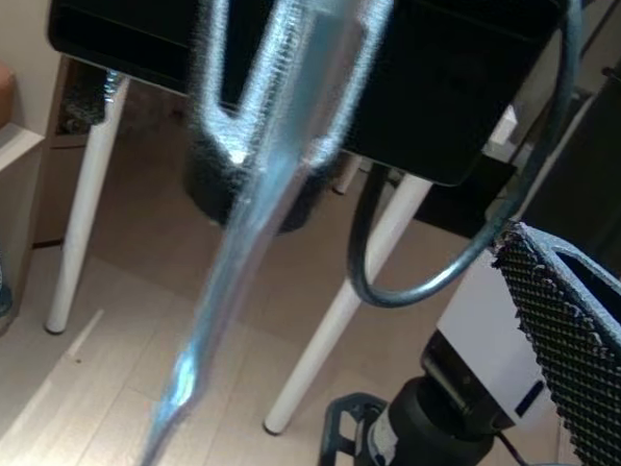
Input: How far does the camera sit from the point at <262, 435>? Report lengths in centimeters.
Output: 131 centimeters.
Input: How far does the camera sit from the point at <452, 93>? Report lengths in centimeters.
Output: 17 centimeters.
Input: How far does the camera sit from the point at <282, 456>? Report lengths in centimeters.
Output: 129 centimeters.
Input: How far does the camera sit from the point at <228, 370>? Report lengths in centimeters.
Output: 140 centimeters.
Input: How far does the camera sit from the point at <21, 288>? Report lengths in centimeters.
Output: 121 centimeters.
